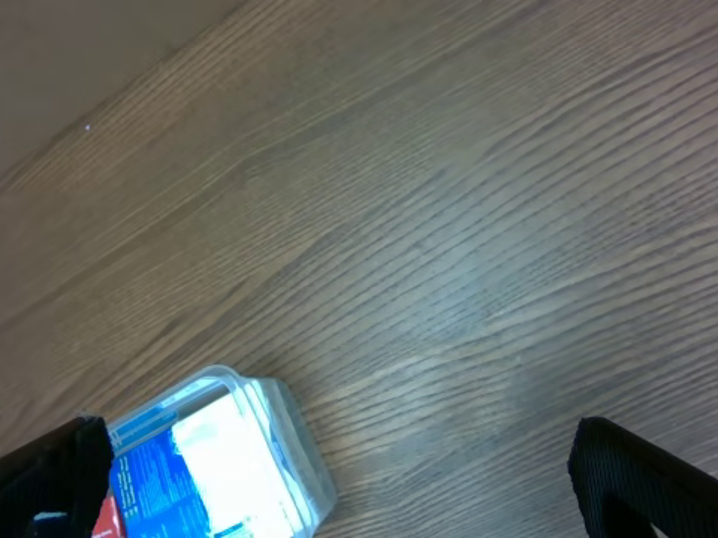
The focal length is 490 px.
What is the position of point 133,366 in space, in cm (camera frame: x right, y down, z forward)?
(-21.0, 9.1, 44.1)

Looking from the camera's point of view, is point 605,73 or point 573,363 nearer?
point 573,363

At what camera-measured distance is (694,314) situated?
33.2 cm

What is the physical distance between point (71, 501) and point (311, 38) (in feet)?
1.459

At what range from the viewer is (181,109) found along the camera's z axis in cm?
47.3

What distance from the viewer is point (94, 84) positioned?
1.564 feet

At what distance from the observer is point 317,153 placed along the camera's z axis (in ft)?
1.394

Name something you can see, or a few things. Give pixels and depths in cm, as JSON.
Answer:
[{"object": "container", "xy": [287, 440], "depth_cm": 35.2}]

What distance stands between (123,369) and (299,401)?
0.180m

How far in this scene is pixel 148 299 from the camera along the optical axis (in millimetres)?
448

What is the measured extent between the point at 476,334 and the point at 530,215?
0.318 ft

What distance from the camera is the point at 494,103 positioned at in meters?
0.390

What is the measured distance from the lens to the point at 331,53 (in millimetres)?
438

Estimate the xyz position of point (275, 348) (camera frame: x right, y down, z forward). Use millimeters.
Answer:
(-70, 67, 406)

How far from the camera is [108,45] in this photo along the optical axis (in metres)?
0.446

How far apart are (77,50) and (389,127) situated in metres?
0.301

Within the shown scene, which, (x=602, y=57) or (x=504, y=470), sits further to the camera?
(x=602, y=57)
